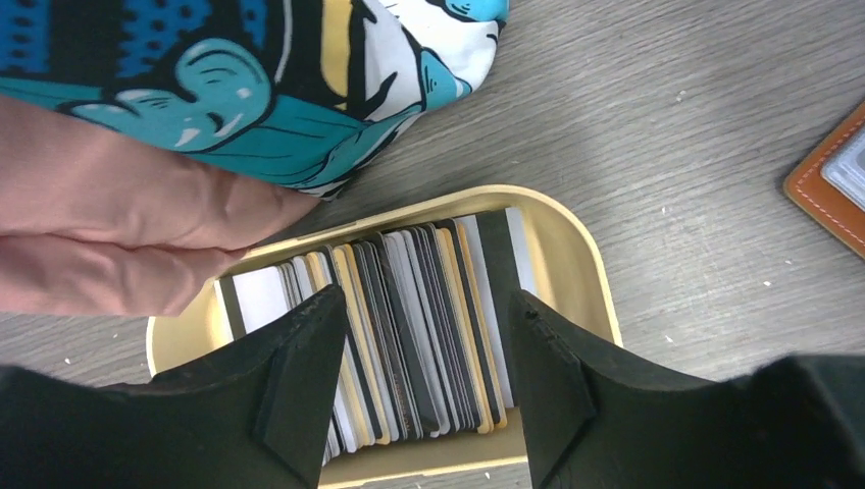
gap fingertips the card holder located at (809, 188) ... 15.6 cm
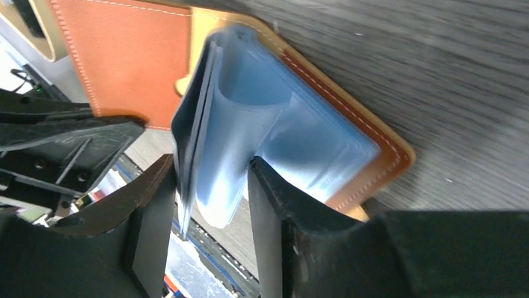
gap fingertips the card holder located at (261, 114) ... 4.2 cm
